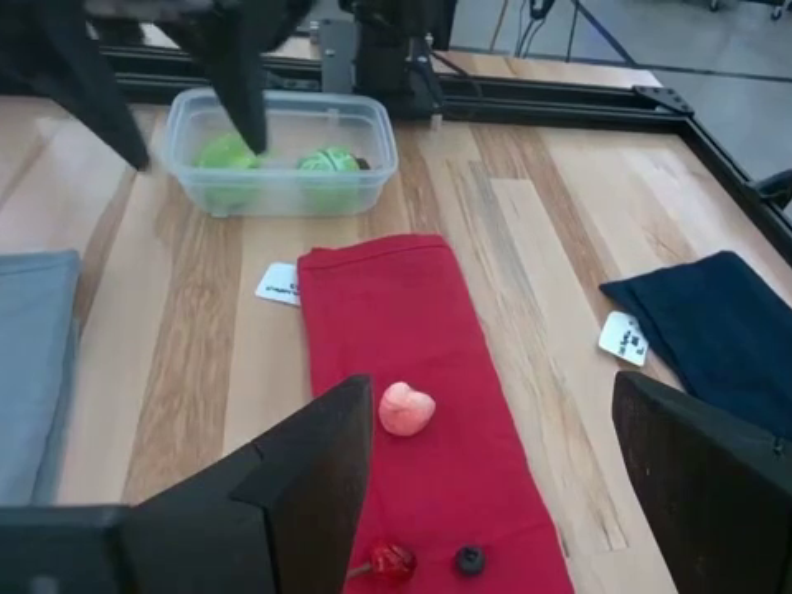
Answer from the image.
### If you faced the camera, which of your ears, right or left, would be nearer to the white tag at 624,340?
Options: left | right
left

### Left or right: which direction should I push the white tag at 624,340 to close its gap with the photo's centre line?
Options: left | right
left

